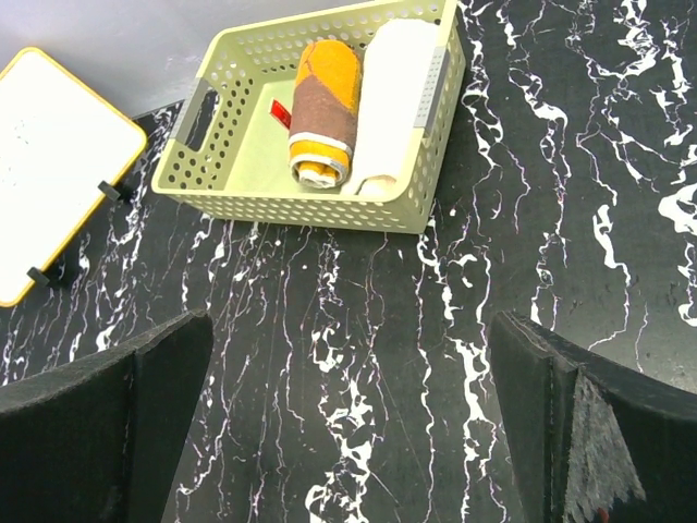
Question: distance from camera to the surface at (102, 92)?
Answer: About 0.730 meters.

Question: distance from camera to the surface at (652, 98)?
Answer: About 0.367 meters.

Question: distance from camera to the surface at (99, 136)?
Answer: About 0.653 meters.

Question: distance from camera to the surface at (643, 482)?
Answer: About 0.065 meters.

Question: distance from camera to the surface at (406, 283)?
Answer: About 0.414 meters.

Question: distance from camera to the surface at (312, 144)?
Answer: About 0.443 meters.

